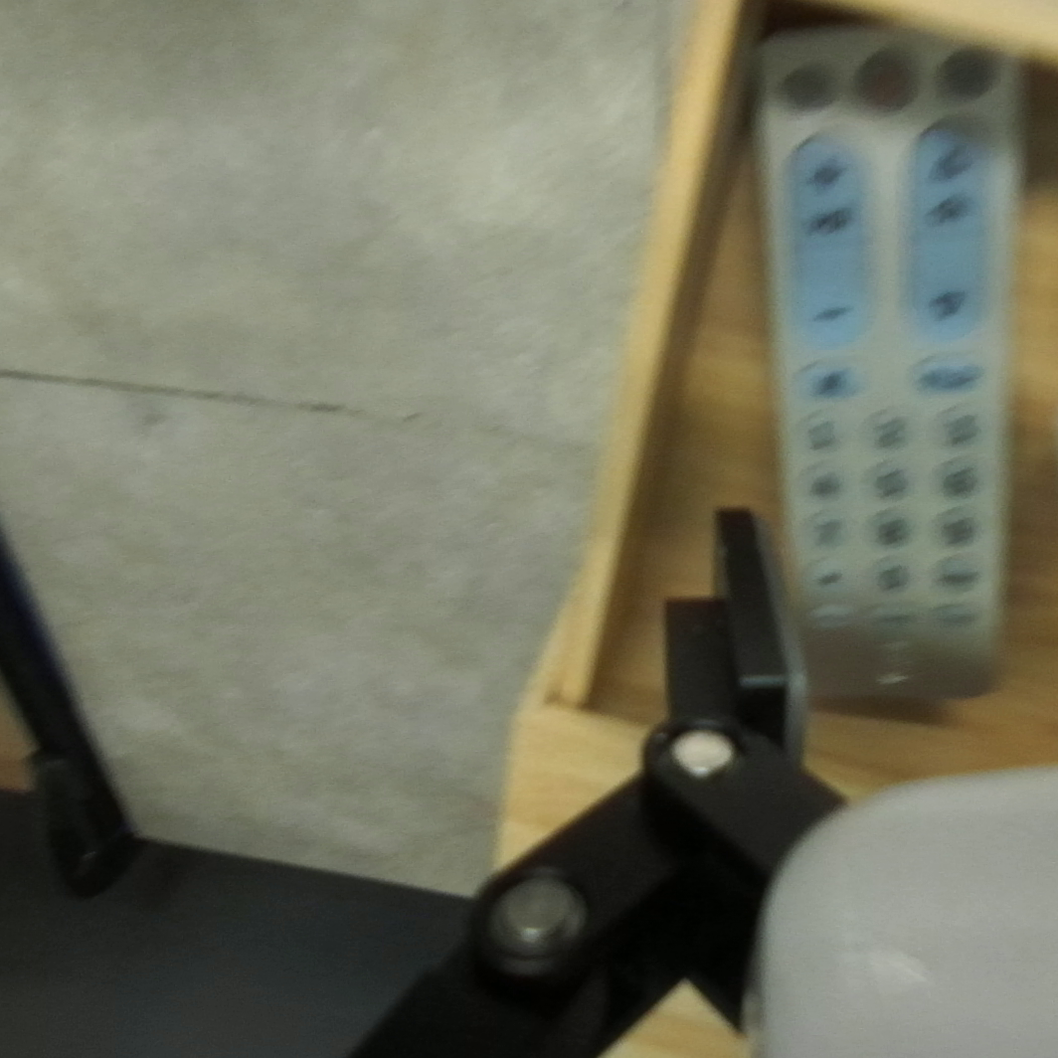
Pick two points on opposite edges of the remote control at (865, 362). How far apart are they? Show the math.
Actual size ≈ 4.9 cm
Edges: (775, 362), (1007, 362)
Apparent size = 1007 − 775 = 232 px
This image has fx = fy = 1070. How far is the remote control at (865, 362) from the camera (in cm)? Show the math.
Distance from the camera = focal length × actual size / apparent size = 1070 × 4.9 / 232 = 22.6 cm
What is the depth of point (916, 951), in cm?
7.0
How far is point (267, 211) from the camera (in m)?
0.36
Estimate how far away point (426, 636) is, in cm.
47.8
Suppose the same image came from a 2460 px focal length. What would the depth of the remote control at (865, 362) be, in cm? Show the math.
Distance from the camera = focal length × actual size / apparent size = 2460 × 4.9 / 232 = 52.0 cm
